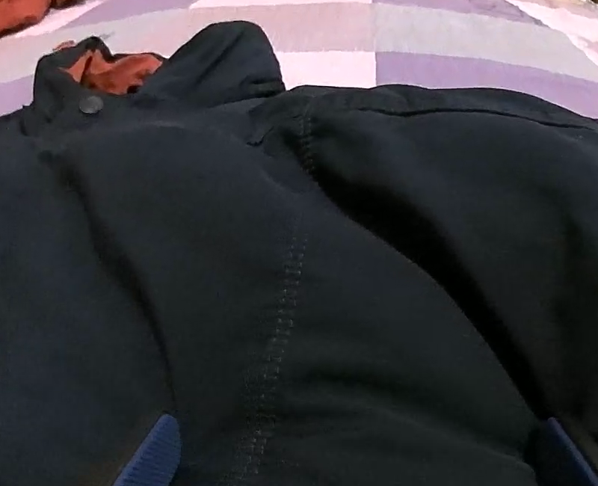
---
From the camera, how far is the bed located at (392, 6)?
About 0.667 metres

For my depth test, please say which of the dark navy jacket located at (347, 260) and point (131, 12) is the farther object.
Point (131, 12)

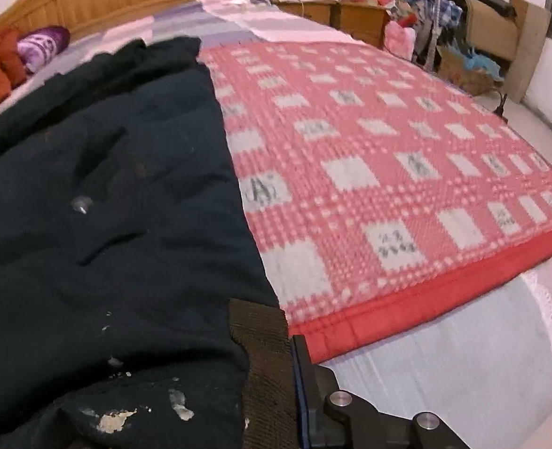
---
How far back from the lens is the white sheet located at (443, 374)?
About 0.134 metres

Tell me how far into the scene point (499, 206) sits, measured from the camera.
About 0.238 metres

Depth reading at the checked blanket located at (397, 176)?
About 0.248 metres

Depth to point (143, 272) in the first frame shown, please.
About 0.131 metres

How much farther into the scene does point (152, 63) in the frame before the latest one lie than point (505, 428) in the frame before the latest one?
About 0.263 metres

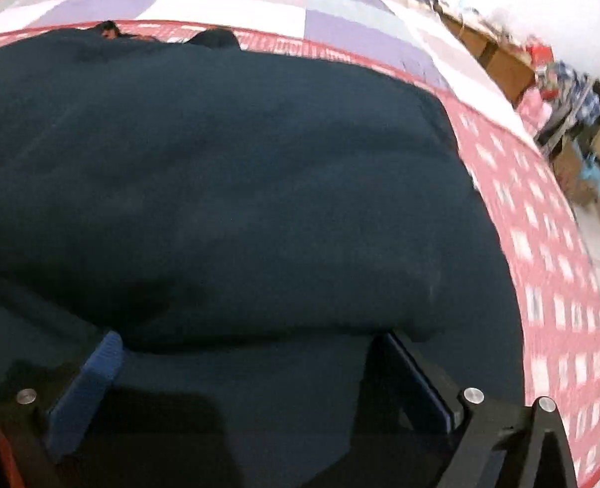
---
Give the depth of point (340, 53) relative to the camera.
About 0.430 metres

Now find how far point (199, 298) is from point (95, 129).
About 0.084 metres

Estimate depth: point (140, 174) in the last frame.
About 0.100 metres

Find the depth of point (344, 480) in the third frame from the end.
About 0.095 metres

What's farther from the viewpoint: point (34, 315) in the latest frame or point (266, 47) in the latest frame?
Point (266, 47) in the latest frame

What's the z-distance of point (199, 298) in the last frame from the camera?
About 0.094 metres

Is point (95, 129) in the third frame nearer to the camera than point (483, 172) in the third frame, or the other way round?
Point (95, 129) in the third frame

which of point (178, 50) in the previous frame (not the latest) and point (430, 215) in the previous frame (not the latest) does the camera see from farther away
Point (178, 50) in the previous frame (not the latest)

